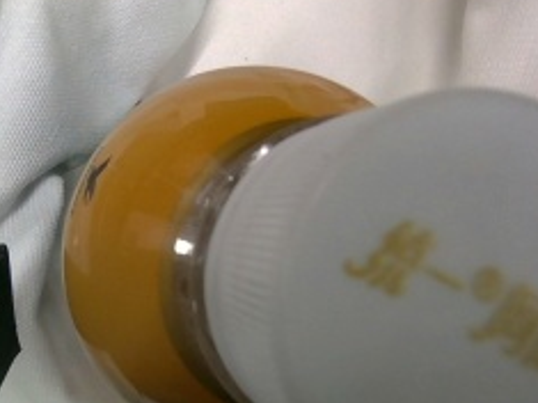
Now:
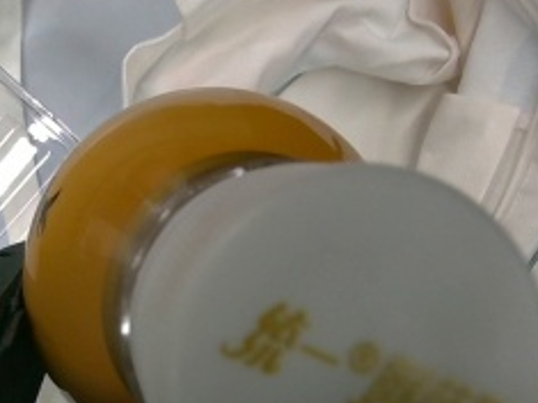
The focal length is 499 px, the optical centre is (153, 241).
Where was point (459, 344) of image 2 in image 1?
moved
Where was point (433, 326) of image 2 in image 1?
moved
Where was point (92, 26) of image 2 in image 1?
out of view
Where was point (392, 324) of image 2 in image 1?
moved
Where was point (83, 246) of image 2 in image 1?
moved
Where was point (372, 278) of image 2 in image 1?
moved
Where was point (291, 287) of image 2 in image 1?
moved
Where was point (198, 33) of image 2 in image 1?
out of view
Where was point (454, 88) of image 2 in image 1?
out of view
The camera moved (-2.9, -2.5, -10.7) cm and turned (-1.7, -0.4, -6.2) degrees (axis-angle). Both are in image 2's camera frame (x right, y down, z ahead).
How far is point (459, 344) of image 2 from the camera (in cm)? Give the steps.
Match in image 1: it moved, so can't triangulate
Depth by eye ≈ 5.0 cm
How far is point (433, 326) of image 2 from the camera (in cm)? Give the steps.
Match in image 1: it moved, so can't triangulate
Depth by eye ≈ 5.0 cm
